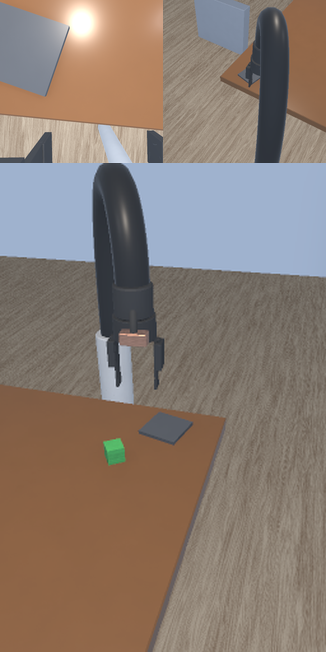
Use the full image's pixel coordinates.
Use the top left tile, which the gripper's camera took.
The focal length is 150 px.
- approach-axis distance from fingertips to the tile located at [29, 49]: 3.4cm.
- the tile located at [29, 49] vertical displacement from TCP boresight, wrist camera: Up by 8.2cm.
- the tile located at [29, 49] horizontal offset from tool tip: Left by 6.6cm.
